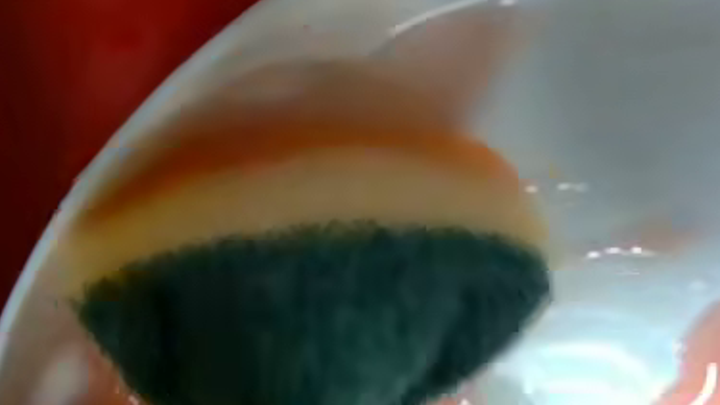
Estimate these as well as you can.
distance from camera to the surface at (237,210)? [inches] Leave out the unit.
3.2
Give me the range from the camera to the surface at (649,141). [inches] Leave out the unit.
3.8
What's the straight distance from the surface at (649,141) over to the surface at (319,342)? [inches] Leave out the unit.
2.3
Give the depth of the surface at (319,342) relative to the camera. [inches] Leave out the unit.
3.2
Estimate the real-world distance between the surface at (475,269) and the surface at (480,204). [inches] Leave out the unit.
0.4
